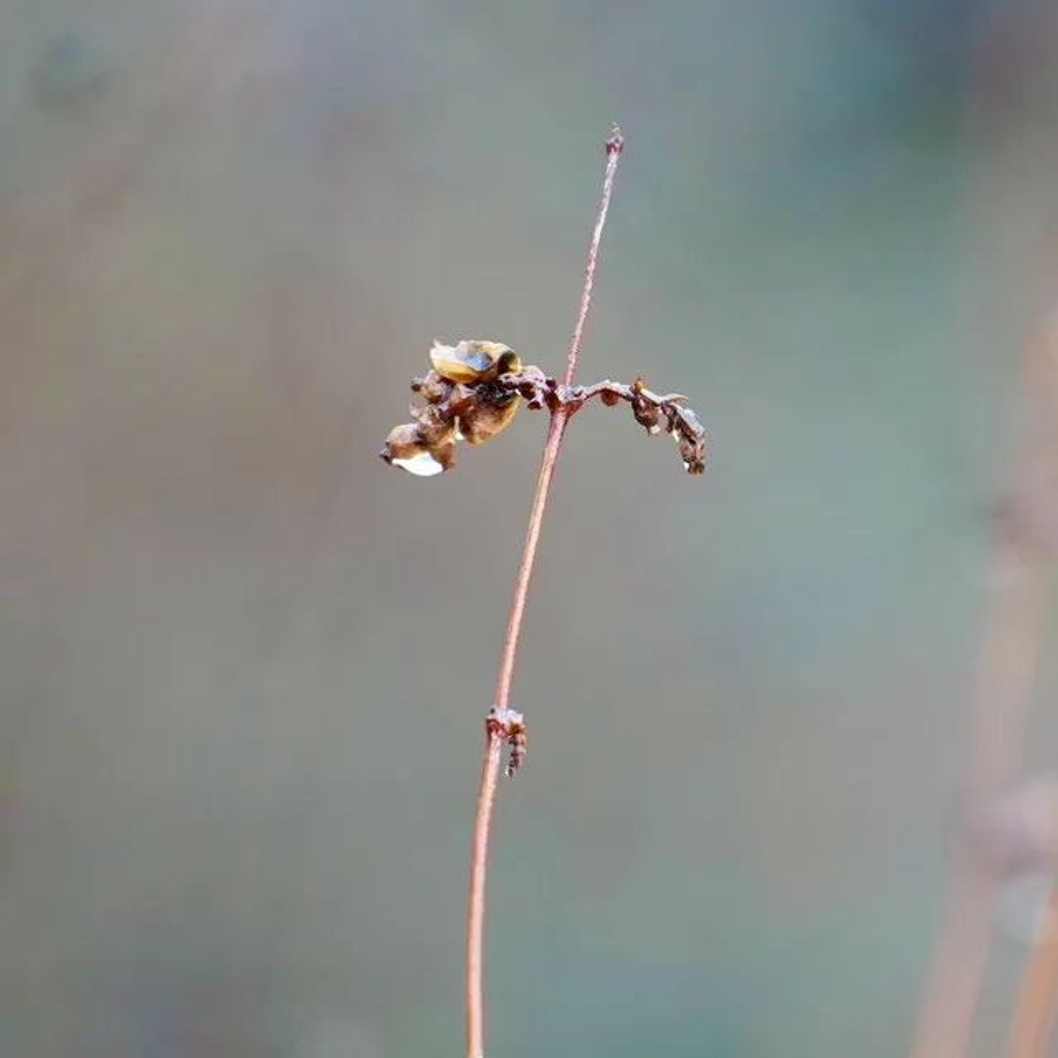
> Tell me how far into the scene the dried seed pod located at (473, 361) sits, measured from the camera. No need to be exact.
Somewhere near 13 centimeters.
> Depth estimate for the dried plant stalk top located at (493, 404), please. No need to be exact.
13 centimeters from the camera.
